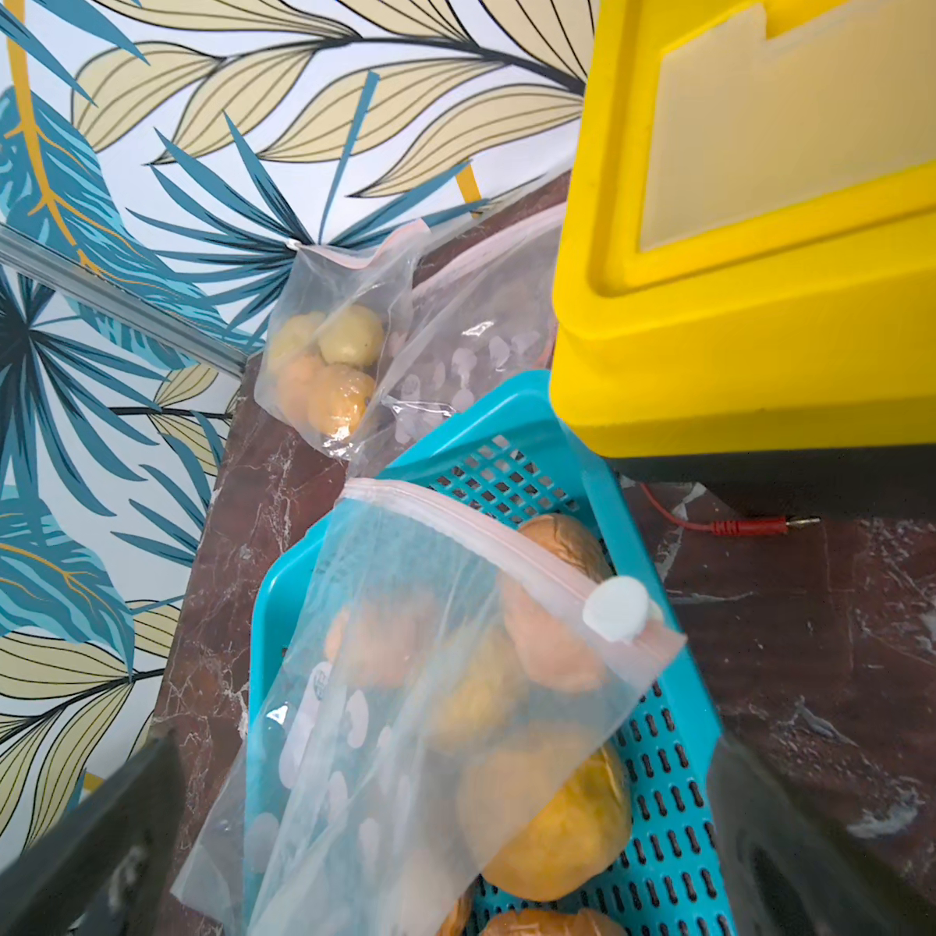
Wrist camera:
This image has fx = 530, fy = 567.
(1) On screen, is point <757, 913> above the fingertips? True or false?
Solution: false
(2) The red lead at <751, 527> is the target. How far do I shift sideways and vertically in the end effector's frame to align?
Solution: right: 15.4 cm, down: 5.8 cm
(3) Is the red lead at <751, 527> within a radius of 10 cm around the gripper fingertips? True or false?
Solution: false
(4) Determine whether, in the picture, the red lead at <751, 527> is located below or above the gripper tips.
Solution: above
